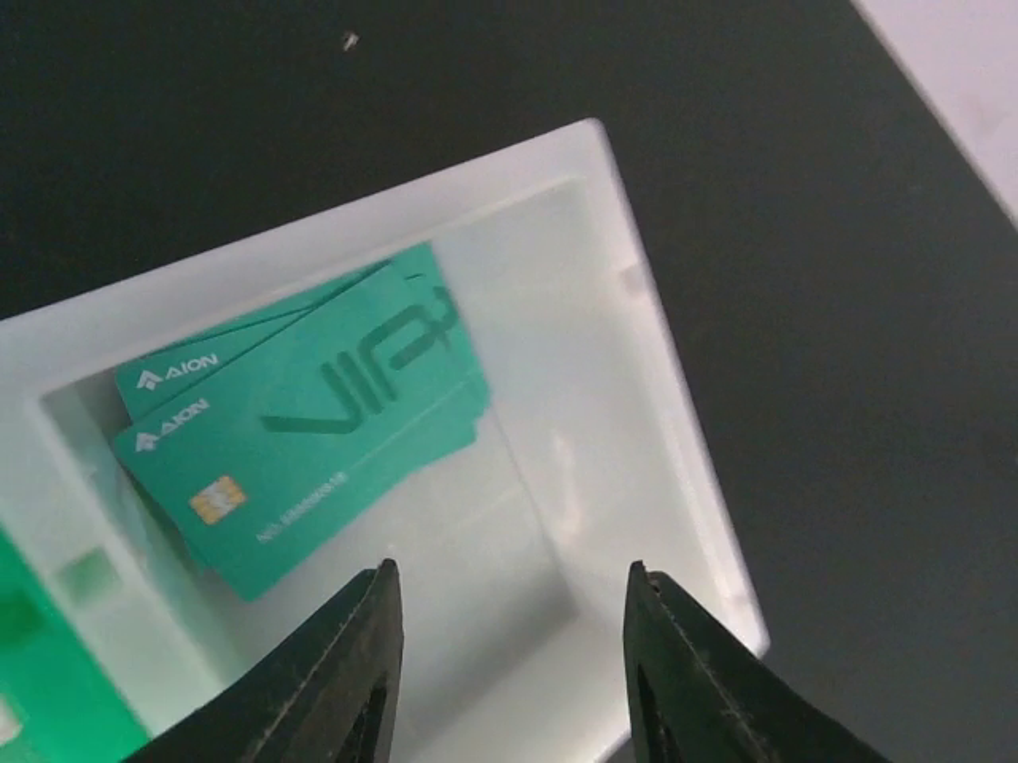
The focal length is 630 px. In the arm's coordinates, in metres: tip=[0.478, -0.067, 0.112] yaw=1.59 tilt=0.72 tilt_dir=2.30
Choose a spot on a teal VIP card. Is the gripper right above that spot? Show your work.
Teal VIP card: pixel (283, 444)
Spot straight below the gripper: (330, 503)
Offset right in the image: about -0.013 m
Offset up in the image: about 0.017 m
Image right, in the arm's axes = (cos(yaw), sin(yaw)) = (cos(1.59), sin(1.59)) = (-0.019, 1.000)
Image up, in the arm's axes = (-sin(yaw), cos(yaw)) = (-1.000, -0.019)
Move = offset right * image right + offset up * image up = -0.013 * (-0.019, 1.000) + 0.017 * (-1.000, -0.019) = (-0.017, -0.013) m
Goal = tip + move = (0.478, -0.067) + (-0.017, -0.013) = (0.461, -0.080) m
Distance to move = sqrt((-0.017)^2 + (-0.013)^2) = 0.021 m
Lined up (within 0.02 m)? 0.021 >= 0.02, so no
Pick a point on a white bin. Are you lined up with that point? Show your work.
White bin: pixel (584, 477)
Spot straight below the gripper: (330, 503)
Offset right in the image: about 0.063 m
Offset up in the image: about 0.007 m
Image right, in the arm's axes = (cos(yaw), sin(yaw)) = (cos(1.59), sin(1.59)) = (-0.019, 1.000)
Image up, in the arm's axes = (-sin(yaw), cos(yaw)) = (-1.000, -0.019)
Move = offset right * image right + offset up * image up = 0.063 * (-0.019, 1.000) + 0.007 * (-1.000, -0.019) = (-0.008, 0.063) m
Goal = tip + move = (0.478, -0.067) + (-0.008, 0.063) = (0.470, -0.004) m
Distance to move = sqrt((-0.008)^2 + 0.063^2) = 0.064 m
Lined up (within 0.02 m)? 0.064 >= 0.02, so no
